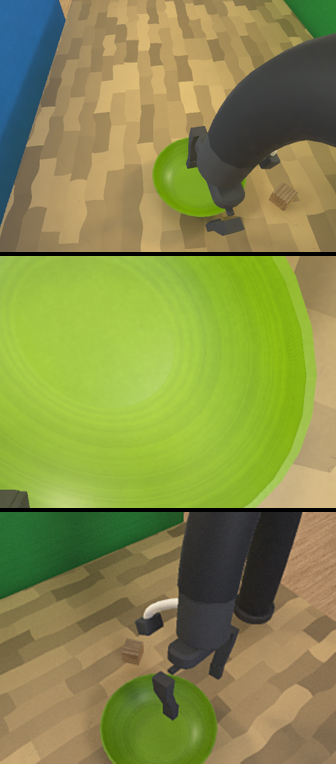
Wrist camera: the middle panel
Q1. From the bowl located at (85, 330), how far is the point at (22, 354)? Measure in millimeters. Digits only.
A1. 39

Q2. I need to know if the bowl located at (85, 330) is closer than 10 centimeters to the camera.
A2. Nope

